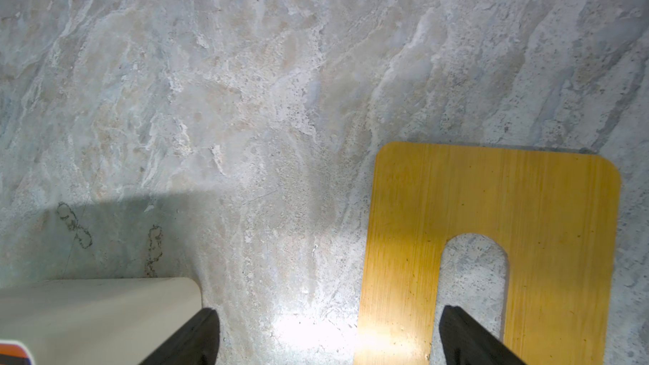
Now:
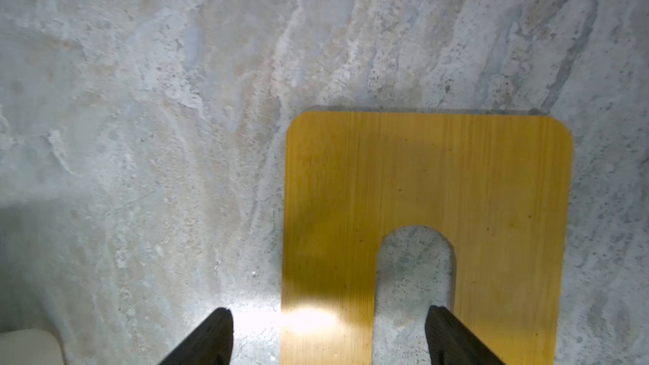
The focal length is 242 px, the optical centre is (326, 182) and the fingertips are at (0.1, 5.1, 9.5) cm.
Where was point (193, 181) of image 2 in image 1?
[303, 185]
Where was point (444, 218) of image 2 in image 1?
[500, 230]
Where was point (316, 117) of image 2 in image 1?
[398, 146]
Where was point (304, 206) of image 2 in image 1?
[385, 211]
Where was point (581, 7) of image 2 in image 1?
[629, 69]
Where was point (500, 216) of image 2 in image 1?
[550, 233]
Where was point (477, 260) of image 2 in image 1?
[528, 268]
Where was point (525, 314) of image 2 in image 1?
[573, 320]
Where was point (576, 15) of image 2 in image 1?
[624, 75]
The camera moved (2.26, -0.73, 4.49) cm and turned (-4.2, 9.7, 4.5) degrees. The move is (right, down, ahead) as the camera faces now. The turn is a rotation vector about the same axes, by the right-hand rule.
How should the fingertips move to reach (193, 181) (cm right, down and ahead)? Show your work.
Match in image 1: (303, 185)
Lens distortion: small
Without the rotation = (303, 185) rotated by (4.2, -9.7, -4.5) degrees = (260, 171)
Parallax in x = 260 - 193 = 67 px
Pixels from centre = 260 - 326 = -66 px
Depth = (focal length · move right - pixels from centre · move ahead) / parallax = (242 · 2.26 - (-66) · 4.49) / 67 = (546.92 - (-296.34)) / 67 = 843.26 / 67 = 12.6 cm
Right of the camera = (x - centre x) · depth / focal length = (193 - 326) · 12.6 / 242 = -6.9 cm
Down from the camera = (y - centre y) · depth / focal length = (181 - 182) · 12.6 / 242 = -0.1 cm
Offset = (right, down, depth) - fingertips = (-6.9, -0.1, 12.6) - (0.1, 5.1, 9.5) = (-7.0, -5.2, 3.1) cm
If I closed now, would that point be between the fingertips? no
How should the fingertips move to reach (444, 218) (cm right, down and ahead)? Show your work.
Match in image 1: (500, 230)
Lens distortion: small
Without the rotation = (500, 230) rotated by (4.2, -9.7, -4.5) degrees = (445, 197)
Parallax in y = 197 - 218 = -21 px
Pixels from centre = 197 - 182 = 15 px
Depth = (focal length · move down - pixels from centre · move ahead) / parallax = (242 · (-0.73) - 15 · 4.49) / (-21) = (-176.66 - 67.35) / (-21) = -244.01 / (-21) = 11.6 cm
Right of the camera = (x - centre x) · depth / focal length = (444 - 326) · 11.6 / 242 = 5.7 cm
Down from the camera = (y - centre y) · depth / focal length = (218 - 182) · 11.6 / 242 = 1.7 cm
Offset = (right, down, depth) - fingertips = (5.7, 1.7, 11.6) - (0.1, 5.1, 9.5) = (5.6, -3.4, 2.1) cm
If I closed now, would that point be between the fingertips? no
